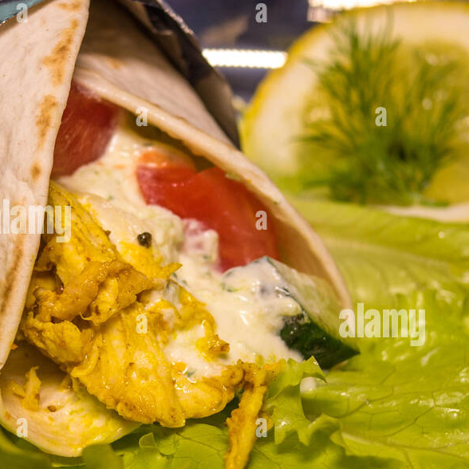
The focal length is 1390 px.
Q: Estimate the real-world distance between the dill sprig located at x=379, y=119 and the cucumber slice located at x=309, y=314. (Unit: m)
A: 0.080 metres.
Q: What's the camera depth reading for the cucumber slice located at x=309, y=314? (Unit: m)
A: 0.226 metres.
Q: Estimate depth: the tomato slice located at x=210, y=206. (Unit: m)
A: 0.228 metres.
Q: Which is the more faraway one, the tortilla wrap or the dill sprig located at x=379, y=119?
A: The dill sprig.
